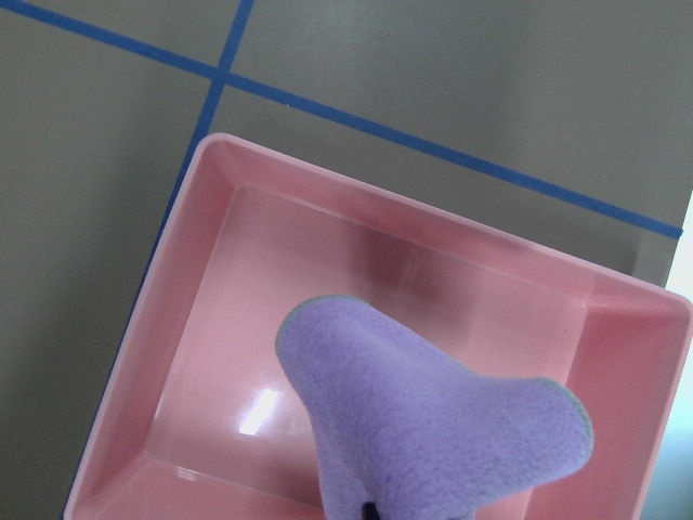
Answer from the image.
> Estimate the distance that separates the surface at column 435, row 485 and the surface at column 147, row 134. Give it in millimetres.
341 mm
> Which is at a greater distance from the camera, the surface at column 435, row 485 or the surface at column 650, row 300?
the surface at column 650, row 300
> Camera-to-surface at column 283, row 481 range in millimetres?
380 mm
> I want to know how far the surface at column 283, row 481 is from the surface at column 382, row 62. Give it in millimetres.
339 mm
